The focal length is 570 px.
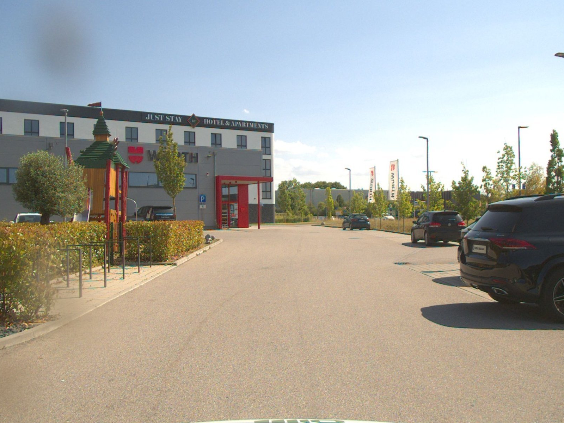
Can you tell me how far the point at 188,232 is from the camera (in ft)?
62.4

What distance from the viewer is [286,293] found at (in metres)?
10.5

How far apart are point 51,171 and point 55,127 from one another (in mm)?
60559

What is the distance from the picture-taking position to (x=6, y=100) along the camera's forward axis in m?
66.8

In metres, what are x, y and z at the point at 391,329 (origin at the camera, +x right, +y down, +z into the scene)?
(1.41, 1.45, 7.39)

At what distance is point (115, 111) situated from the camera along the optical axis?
73.6 m

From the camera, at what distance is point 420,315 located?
8416 mm

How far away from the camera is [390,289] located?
11215 millimetres

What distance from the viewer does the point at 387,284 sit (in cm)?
1205

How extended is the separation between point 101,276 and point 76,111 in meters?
63.5

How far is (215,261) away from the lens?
17.6 m

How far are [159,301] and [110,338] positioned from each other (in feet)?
9.19

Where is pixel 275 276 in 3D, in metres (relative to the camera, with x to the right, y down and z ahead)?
(-0.16, 1.46, 13.40)

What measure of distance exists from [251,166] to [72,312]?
42.6m

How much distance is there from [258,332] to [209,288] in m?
4.18

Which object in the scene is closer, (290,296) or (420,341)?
(420,341)

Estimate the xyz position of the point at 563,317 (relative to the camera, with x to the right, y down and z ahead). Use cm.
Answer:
(393, 141, 806)

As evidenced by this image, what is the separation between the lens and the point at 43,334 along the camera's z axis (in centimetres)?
659

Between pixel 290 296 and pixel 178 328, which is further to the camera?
pixel 290 296

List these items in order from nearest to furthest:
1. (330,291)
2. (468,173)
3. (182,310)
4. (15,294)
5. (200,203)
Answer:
1. (15,294)
2. (182,310)
3. (330,291)
4. (468,173)
5. (200,203)

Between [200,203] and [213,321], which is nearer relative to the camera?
[213,321]

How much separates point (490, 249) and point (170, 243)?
10.1 metres

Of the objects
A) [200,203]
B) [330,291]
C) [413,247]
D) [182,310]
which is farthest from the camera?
[200,203]
